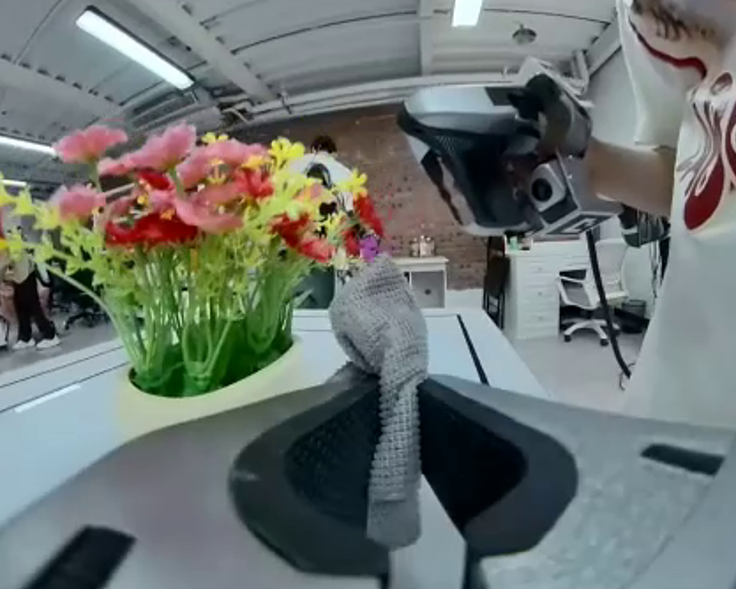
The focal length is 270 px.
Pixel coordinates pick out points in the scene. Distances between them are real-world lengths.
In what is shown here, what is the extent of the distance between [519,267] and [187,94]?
3.99 meters

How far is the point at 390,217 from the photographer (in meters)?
2.93

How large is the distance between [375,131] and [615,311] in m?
3.27

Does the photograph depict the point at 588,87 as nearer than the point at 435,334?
No

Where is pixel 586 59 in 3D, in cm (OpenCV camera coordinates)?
(242.9, -252.6, 165.4)

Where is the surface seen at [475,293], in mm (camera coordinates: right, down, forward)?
(1238, 14, 2947)

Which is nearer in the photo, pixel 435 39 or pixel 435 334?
pixel 435 334

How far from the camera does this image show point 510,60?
6.655ft

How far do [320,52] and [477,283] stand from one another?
310.9cm

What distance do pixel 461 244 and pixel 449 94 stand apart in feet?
9.61

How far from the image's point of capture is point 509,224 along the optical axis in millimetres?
189

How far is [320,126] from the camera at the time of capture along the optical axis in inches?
111.22

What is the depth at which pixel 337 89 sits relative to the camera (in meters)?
2.37

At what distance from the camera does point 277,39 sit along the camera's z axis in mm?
1821

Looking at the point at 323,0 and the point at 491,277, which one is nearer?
the point at 323,0

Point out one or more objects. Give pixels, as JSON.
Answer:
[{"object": "cloth", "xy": [383, 327]}]

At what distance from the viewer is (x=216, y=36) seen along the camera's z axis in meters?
1.63

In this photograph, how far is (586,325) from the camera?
201.7 centimetres
